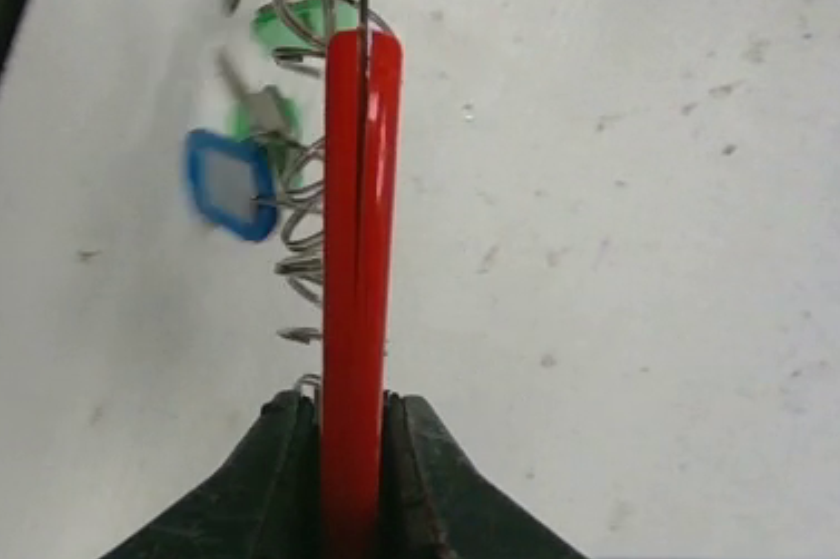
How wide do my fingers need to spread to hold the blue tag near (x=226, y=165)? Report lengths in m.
0.025 metres
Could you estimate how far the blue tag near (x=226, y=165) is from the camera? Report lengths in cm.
28.3 centimetres
